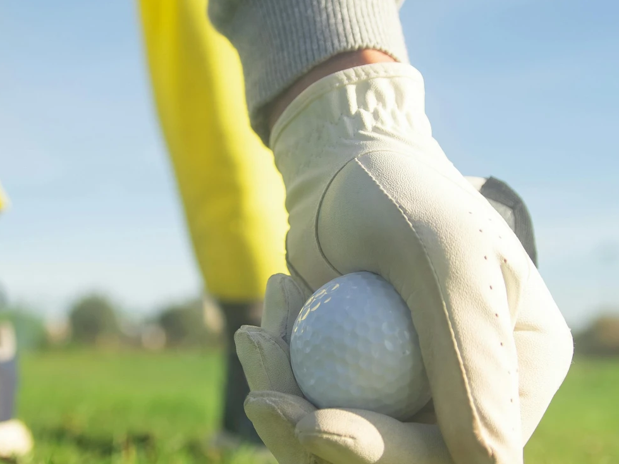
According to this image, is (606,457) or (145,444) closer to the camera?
(145,444)

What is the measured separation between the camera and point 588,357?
1219 inches

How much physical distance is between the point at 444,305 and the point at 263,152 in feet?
5.94

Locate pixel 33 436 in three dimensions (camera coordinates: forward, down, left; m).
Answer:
(3.02, 0.72, 0.97)

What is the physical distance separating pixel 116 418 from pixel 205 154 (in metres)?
1.75

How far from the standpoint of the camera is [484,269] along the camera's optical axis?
119 centimetres

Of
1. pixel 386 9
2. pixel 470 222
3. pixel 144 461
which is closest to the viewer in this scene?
pixel 470 222

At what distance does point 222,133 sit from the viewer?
9.25 feet

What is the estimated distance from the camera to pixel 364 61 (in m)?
1.48

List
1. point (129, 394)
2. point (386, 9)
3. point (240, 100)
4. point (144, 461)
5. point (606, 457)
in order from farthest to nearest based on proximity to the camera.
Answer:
point (129, 394)
point (606, 457)
point (240, 100)
point (144, 461)
point (386, 9)

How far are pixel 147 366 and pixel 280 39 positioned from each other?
19139 millimetres

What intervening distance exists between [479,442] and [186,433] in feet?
8.34

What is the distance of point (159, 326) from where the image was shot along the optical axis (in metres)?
29.8

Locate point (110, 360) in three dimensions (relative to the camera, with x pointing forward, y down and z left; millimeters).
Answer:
(22303, 3308, 5119)

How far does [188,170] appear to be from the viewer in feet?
9.45

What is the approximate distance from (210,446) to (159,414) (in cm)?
178

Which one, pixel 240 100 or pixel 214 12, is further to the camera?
pixel 240 100

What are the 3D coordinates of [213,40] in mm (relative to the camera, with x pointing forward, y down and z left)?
(2821, -611, 308)

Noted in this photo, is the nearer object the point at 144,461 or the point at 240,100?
the point at 144,461

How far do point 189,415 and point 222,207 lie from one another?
85.6 inches

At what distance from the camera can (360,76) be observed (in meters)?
1.41

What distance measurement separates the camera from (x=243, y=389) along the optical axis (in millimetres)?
2874

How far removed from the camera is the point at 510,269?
1.25 metres
